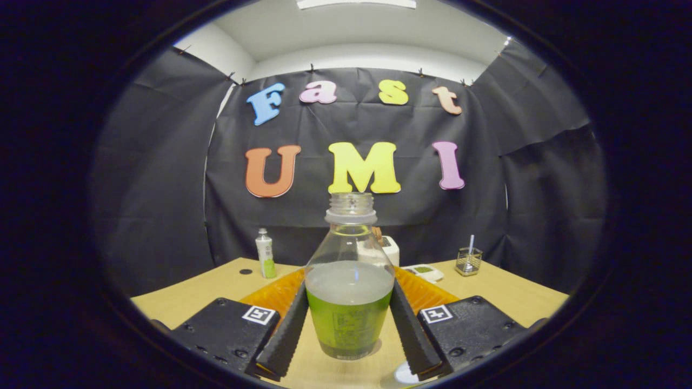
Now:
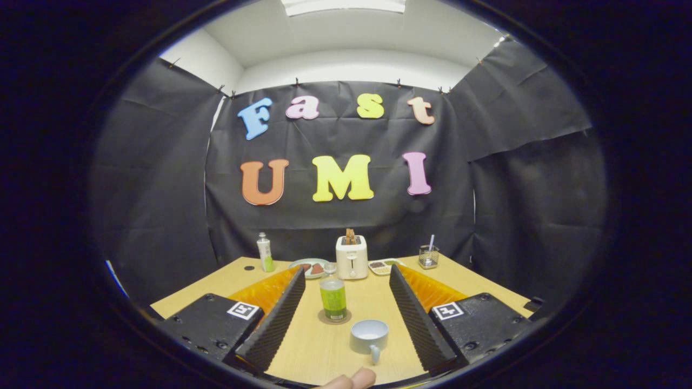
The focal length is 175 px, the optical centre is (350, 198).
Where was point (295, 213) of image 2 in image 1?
[306, 208]
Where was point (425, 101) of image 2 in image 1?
[450, 91]
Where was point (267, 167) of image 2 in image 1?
[276, 154]
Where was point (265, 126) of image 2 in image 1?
[276, 111]
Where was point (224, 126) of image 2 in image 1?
[231, 112]
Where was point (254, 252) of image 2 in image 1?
[253, 253]
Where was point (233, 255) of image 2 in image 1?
[232, 255]
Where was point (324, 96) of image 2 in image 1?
[342, 82]
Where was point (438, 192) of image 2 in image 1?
[470, 188]
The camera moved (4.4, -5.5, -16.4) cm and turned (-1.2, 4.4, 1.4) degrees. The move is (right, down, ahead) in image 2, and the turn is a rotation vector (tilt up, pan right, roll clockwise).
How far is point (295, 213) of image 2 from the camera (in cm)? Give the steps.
Same point in image 1: (306, 208)
Lens distortion: small
Without the rotation = (306, 208) rotated by (1.2, -4.4, -1.4) degrees = (292, 206)
Parallax in y = 206 − 213 = -7 px, too small to triangulate
Depth ≈ 92.3 cm
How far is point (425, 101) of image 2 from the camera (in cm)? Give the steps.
Same point in image 1: (450, 91)
Lens distortion: too large to triangulate
Depth ≈ 106.0 cm
